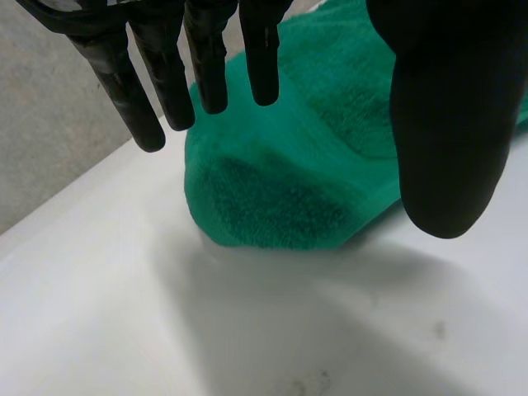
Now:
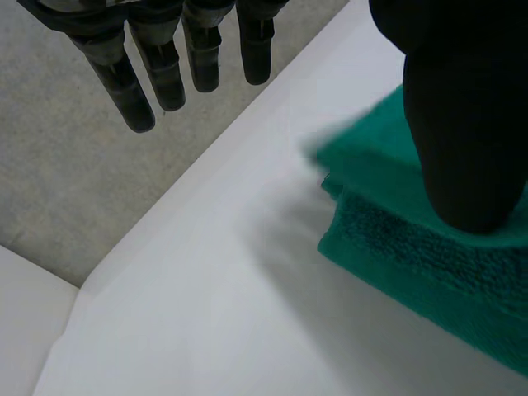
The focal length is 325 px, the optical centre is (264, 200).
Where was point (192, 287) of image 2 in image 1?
[146, 221]
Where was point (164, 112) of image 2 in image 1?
[99, 85]
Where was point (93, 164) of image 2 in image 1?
[2, 125]
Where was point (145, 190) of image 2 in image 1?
[63, 165]
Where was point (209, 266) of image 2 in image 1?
[166, 202]
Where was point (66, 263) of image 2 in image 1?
out of view
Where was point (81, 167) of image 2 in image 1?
out of view
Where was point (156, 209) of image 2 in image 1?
[76, 184]
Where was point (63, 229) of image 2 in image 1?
out of view
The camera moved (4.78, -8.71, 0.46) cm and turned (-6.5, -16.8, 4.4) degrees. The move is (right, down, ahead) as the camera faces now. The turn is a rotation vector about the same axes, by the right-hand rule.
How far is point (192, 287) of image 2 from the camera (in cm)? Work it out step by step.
In image 1: (146, 221)
Lens distortion: small
With the camera's turn undone = (146, 221) rotated by (6.5, 16.8, -4.4) degrees = (247, 189)
Disparity in y = 189 - 287 = -98 px
Pixels from centre = 189 - 200 = -11 px
Depth = (focal length × move down - pixels from centre × move ahead) / disparity = (325 × (-8.71) - (-11) × 0.46) / (-98) = (-2830.75 - (-5.06)) / (-98) = -2825.69 / (-98) = 28.8 cm
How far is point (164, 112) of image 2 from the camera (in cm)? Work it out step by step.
In image 1: (99, 85)
Lens distortion: small
With the camera's turn undone = (99, 85) rotated by (6.5, 16.8, -4.4) degrees = (193, 65)
Disparity in y = 65 - 112 = -47 px
Pixels from centre = 65 - 200 = -135 px
Depth = (focal length × move down - pixels from centre × move ahead) / disparity = (325 × (-8.71) - (-135) × 0.46) / (-47) = (-2830.75 - (-62.1)) / (-47) = -2768.65 / (-47) = 58.9 cm
